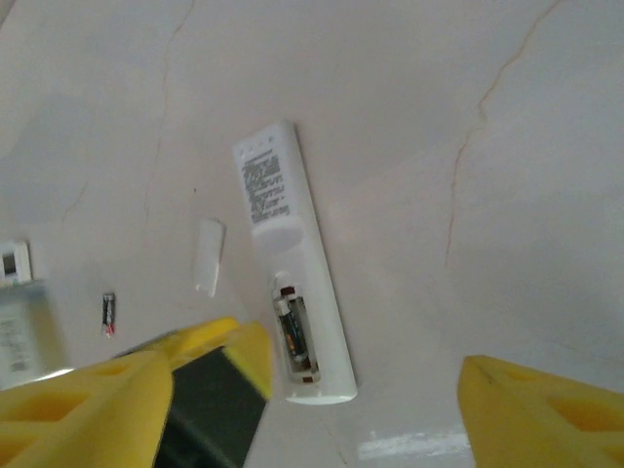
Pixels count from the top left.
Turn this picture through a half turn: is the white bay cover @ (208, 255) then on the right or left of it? Right.
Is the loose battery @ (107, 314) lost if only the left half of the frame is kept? No.
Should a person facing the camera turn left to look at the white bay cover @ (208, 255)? No.
